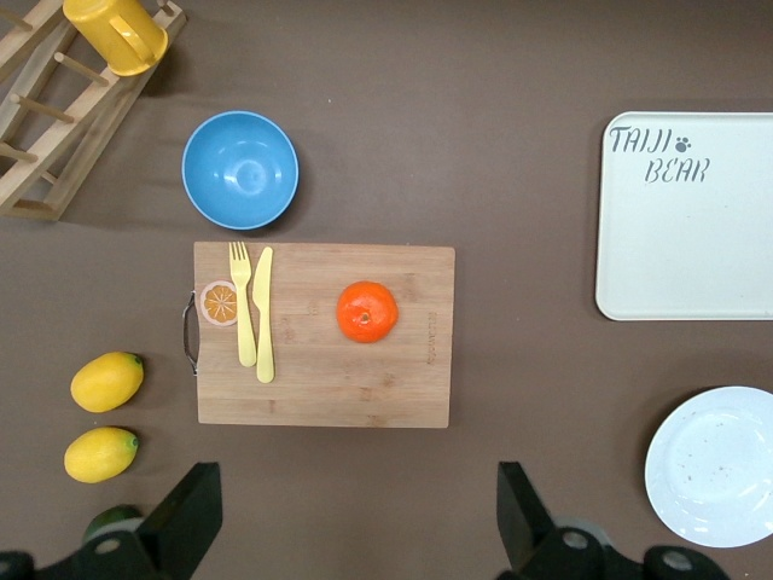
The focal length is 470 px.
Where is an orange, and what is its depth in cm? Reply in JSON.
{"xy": [366, 311], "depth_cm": 54.2}
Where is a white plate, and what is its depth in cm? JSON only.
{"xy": [713, 465], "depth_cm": 63.7}
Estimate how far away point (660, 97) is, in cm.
58.9
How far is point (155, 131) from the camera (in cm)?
58.4
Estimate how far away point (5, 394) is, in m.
0.618
